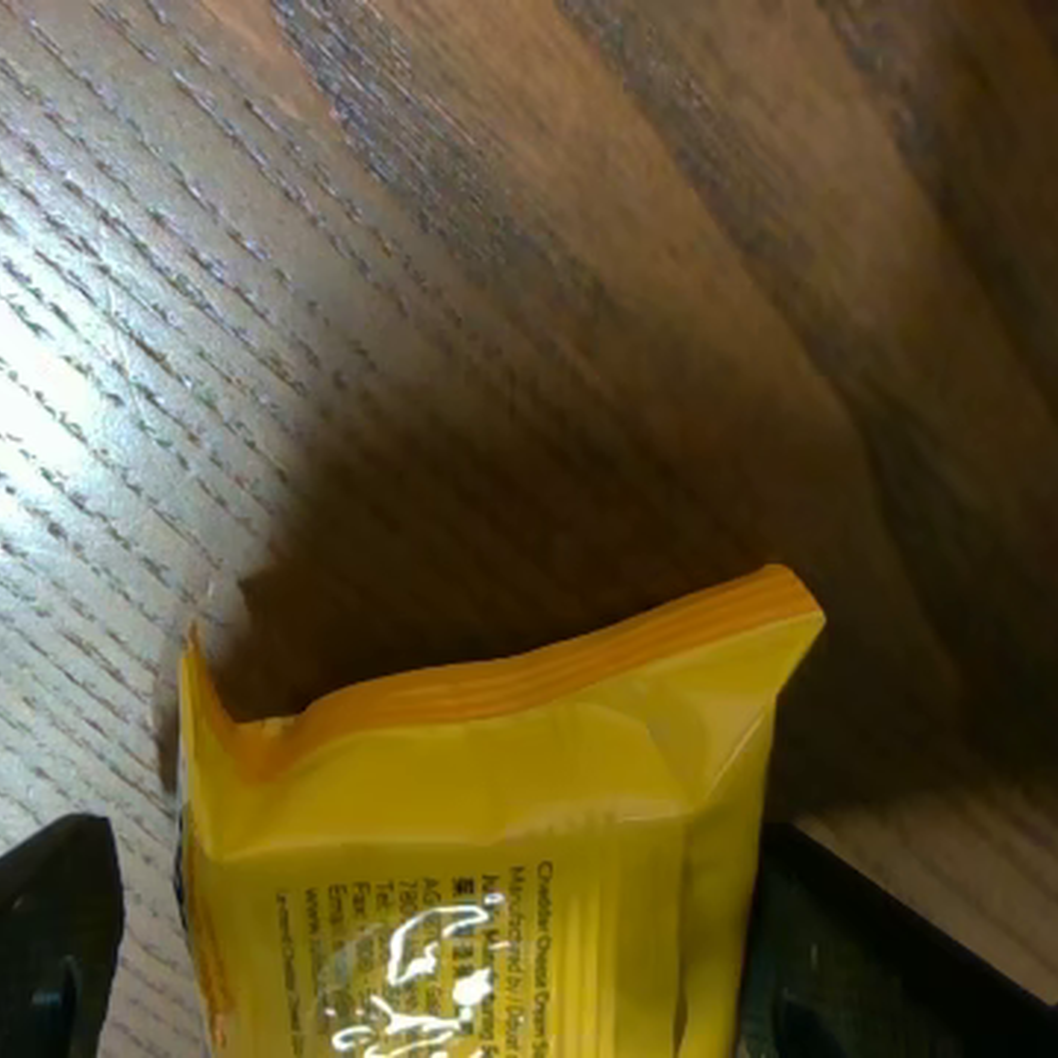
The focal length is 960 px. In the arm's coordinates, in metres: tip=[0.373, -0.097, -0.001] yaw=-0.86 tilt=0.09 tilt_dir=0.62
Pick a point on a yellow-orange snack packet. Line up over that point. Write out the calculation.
Yellow-orange snack packet: at (474, 836)
Spot straight below the gripper: (407, 867)
Gap right in the image: about 0.005 m
Gap up in the image: about 0.013 m
Image right, in the arm's axes = (cos(yaw), sin(yaw)) = (cos(-0.86), sin(-0.86)) = (0.652, -0.758)
Image up, in the arm's axes = (-sin(yaw), cos(yaw)) = (0.758, 0.652)
Move = gap right * image right + gap up * image up = 0.005 * (0.652, -0.758) + 0.013 * (0.758, 0.652) = (0.013, 0.005) m
Target = tip + move = (0.373, -0.097) + (0.013, 0.005) = (0.386, -0.092) m
Length of the move = sqrt(0.013^2 + 0.005^2) = 0.014 m
Lined up before the move (within 0.02 m)? 0.014 < 0.02, so yes
